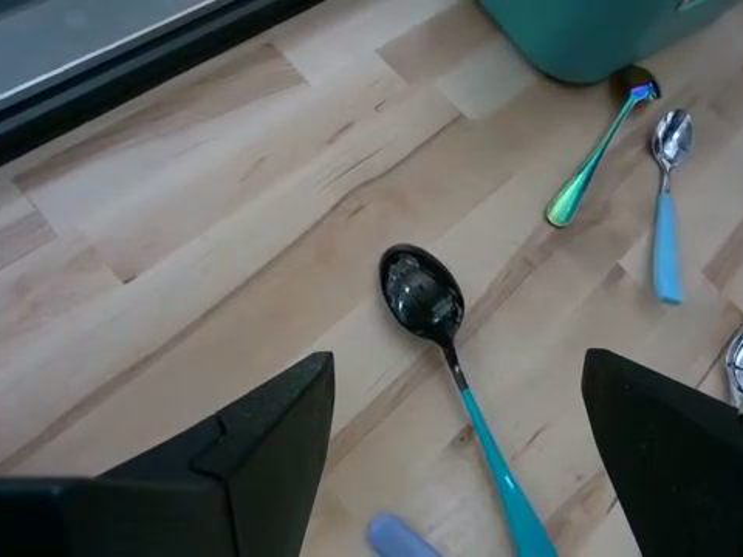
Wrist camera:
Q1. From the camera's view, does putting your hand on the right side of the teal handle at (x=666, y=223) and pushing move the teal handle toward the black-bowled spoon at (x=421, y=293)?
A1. Yes.

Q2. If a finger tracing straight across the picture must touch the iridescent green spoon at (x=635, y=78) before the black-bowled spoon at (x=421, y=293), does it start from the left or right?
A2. Right.

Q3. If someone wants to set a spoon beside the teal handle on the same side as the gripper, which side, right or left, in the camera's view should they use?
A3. Left.

